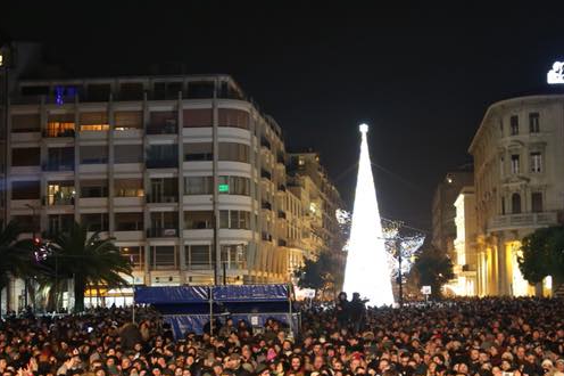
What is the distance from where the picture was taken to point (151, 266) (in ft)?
228

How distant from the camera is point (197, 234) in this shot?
69561 millimetres

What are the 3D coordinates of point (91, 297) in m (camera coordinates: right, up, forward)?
(-11.83, -6.87, 59.33)

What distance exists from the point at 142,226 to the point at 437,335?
4992cm

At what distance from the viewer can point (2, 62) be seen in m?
72.6

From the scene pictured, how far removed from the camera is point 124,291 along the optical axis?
66563 millimetres

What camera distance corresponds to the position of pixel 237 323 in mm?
30075

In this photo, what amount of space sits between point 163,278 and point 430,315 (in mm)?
36821

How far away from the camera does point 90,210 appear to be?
70795 millimetres

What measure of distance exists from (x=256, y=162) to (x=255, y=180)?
5.23 feet

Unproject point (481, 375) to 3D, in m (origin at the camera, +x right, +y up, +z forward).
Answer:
(3.21, -3.01, 14.81)

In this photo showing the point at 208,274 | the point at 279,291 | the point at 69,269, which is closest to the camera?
the point at 279,291

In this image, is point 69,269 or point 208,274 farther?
point 208,274

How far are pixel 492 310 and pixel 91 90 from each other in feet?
143

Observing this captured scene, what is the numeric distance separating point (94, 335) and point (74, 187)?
147 feet

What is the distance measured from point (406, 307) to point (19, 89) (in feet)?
122

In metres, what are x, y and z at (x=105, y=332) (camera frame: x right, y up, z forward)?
(-5.14, -4.20, 27.66)

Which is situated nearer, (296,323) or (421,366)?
(421,366)

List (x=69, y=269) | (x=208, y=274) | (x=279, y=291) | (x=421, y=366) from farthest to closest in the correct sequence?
(x=208, y=274), (x=69, y=269), (x=279, y=291), (x=421, y=366)

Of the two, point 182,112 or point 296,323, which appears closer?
point 296,323

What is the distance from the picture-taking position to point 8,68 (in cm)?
7250

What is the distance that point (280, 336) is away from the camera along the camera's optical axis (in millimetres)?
23532

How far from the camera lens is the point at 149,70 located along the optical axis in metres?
73.3
